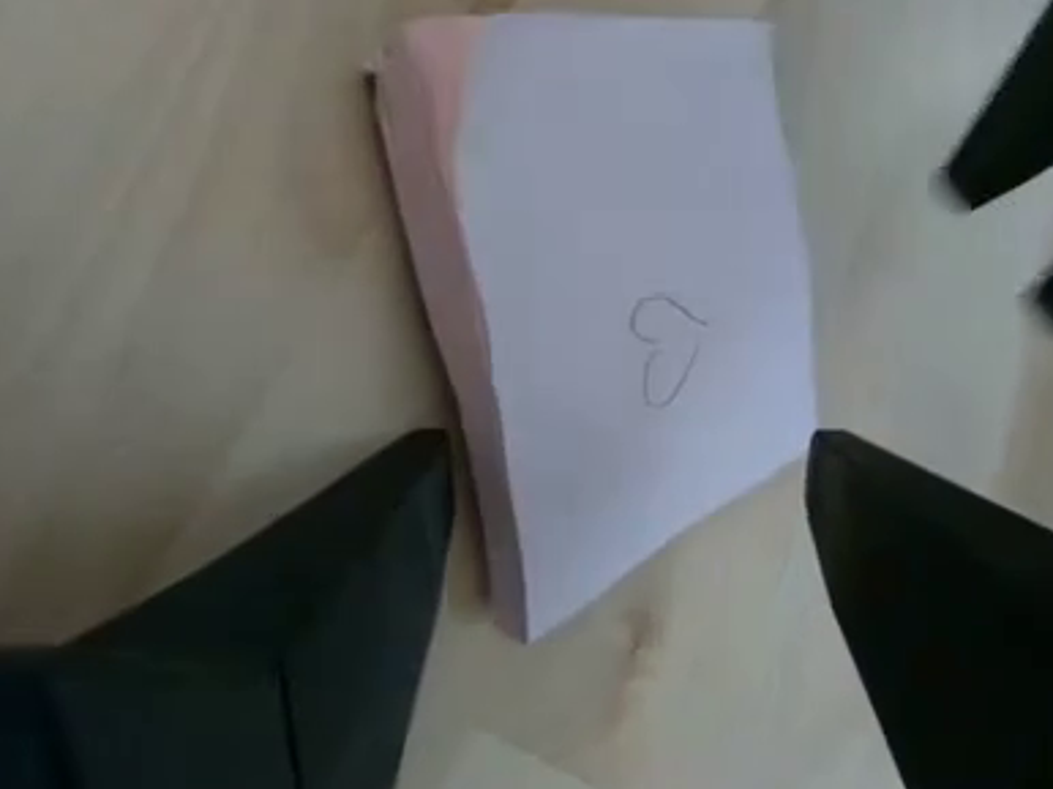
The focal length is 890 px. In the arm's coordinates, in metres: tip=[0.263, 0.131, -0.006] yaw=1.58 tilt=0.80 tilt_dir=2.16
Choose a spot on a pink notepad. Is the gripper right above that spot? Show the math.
Pink notepad: at (593, 173)
Spot straight below the gripper: (614, 463)
Gap right in the picture ~ -0.005 m
Gap up in the picture ~ 0.036 m
Picture right, in the arm's axes = (cos(yaw), sin(yaw)) = (cos(1.58), sin(1.58)) = (-0.009, 1.000)
Picture up, in the arm's axes = (-sin(yaw), cos(yaw)) = (-1.000, -0.009)
Move = gap right * picture right + gap up * picture up = -0.005 * (-0.009, 1.000) + 0.036 * (-1.000, -0.009) = (-0.036, -0.005) m
New position = tip + move = (0.263, 0.131) + (-0.036, -0.005) = (0.227, 0.126) m
Distance to move = sqrt((-0.036)**2 + (-0.005)**2) = 0.036 m
Lined up (within 0.02 m)? 0.036 >= 0.02, so no
